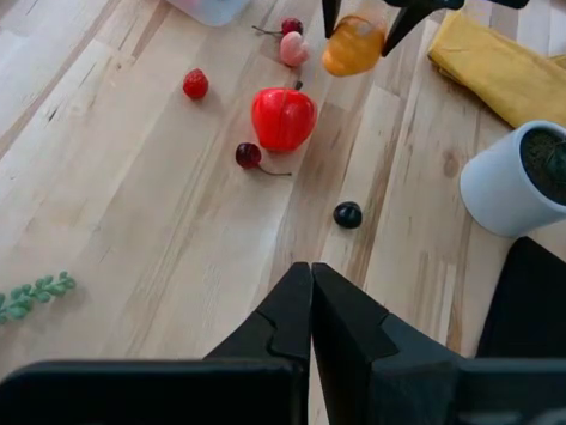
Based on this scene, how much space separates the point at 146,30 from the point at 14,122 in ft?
0.484

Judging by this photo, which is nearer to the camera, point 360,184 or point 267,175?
point 267,175

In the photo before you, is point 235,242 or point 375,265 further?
point 375,265

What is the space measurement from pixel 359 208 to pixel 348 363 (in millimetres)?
284

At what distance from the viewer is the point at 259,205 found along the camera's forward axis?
342mm

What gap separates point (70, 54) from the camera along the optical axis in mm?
342

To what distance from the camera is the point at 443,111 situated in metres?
0.442

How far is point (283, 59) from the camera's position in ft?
1.301

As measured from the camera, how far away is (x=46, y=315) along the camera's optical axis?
0.269 metres

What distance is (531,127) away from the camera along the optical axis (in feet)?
1.180

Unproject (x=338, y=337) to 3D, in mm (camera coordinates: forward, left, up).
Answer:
(75, -11, -24)

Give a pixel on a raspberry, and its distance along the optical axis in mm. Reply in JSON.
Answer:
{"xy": [195, 84], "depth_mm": 345}

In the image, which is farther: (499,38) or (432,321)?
(499,38)

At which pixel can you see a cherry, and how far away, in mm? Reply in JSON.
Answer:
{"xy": [249, 155], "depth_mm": 335}

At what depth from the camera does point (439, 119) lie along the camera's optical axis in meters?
0.436

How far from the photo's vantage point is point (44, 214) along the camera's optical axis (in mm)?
291

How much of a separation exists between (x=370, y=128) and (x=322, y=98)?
0.193 feet

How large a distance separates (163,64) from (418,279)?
0.312m

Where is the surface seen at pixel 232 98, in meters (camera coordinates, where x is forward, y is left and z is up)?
(0.372, 0.048, 0.109)
